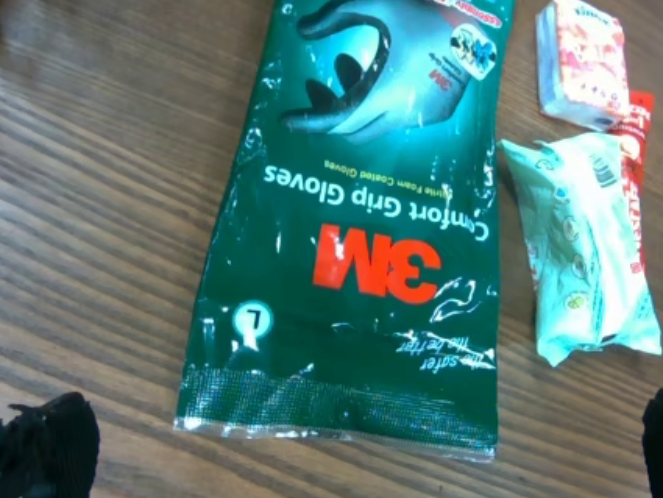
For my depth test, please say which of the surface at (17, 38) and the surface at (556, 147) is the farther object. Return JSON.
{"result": "surface at (556, 147)"}

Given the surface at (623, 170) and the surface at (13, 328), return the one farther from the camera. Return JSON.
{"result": "surface at (623, 170)"}

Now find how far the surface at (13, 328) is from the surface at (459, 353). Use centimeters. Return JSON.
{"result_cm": 17.9}

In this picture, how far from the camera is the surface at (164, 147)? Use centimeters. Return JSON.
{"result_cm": 23.0}

